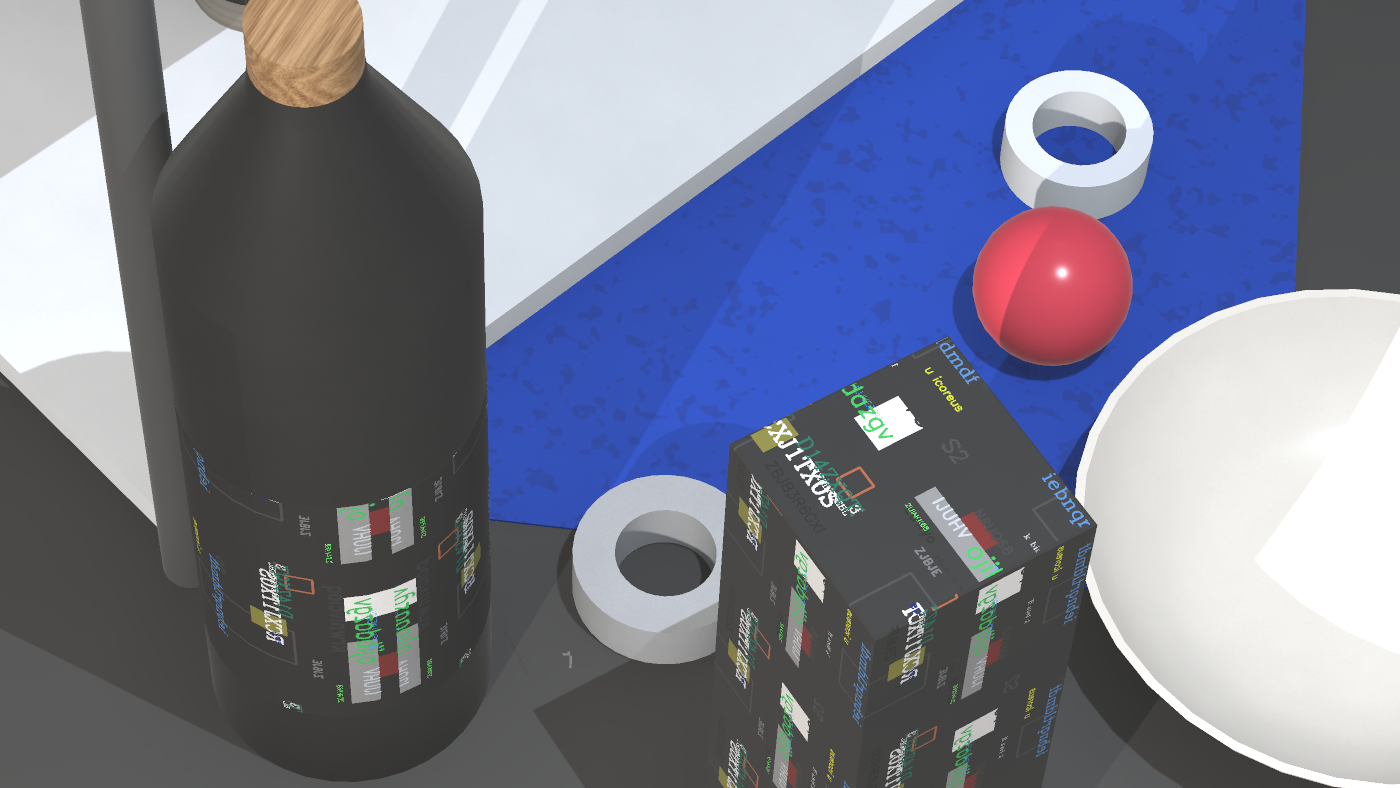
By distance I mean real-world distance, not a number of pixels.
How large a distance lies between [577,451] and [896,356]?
112 mm

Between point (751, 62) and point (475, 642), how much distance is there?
0.268 meters

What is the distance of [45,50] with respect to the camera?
53.81 inches

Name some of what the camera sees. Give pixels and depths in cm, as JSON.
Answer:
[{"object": "bottle", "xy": [331, 401], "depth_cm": 105.5}, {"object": "ball", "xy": [1052, 285], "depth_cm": 128.1}]

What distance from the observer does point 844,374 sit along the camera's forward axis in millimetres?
1316

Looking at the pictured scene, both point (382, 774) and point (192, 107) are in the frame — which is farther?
point (192, 107)

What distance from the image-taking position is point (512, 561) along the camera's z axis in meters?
1.272

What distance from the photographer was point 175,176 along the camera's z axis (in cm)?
104.5

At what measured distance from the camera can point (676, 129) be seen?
1356 millimetres

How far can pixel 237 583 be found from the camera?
114.7 cm

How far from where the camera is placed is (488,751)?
123.2 cm

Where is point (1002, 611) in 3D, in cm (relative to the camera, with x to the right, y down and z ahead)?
(7.9, 5.7, 104.6)

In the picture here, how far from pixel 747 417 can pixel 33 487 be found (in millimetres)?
232

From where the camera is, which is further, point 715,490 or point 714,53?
point 714,53

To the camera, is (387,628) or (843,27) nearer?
(387,628)

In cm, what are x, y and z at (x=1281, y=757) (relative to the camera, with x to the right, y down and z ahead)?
(17.7, 11.0, 121.1)

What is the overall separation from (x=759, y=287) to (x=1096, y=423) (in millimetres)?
138

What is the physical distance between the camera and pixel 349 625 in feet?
3.769
